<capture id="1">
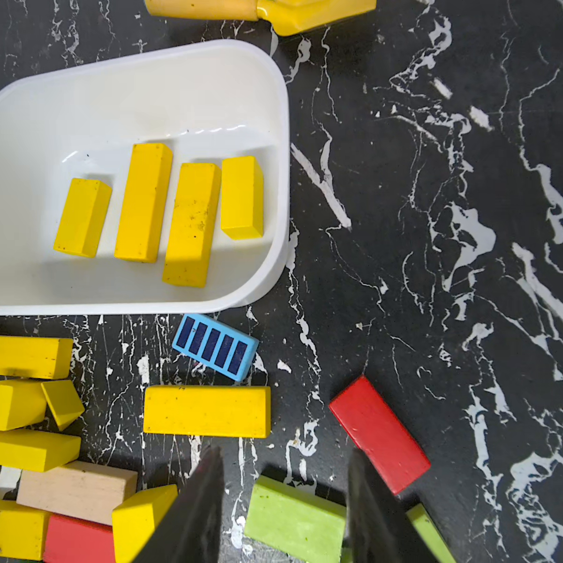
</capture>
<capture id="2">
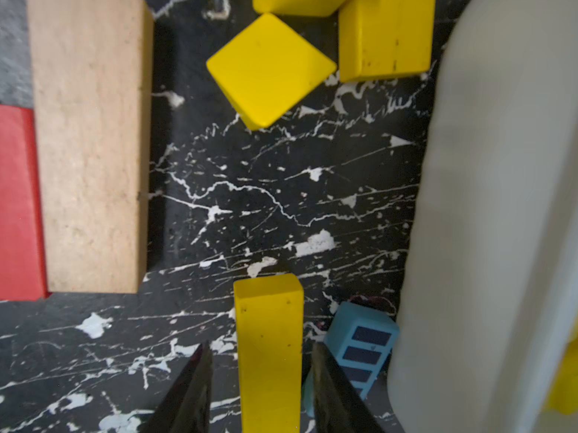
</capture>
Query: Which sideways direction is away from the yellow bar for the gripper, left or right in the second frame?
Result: left
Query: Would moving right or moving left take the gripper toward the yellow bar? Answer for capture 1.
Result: left
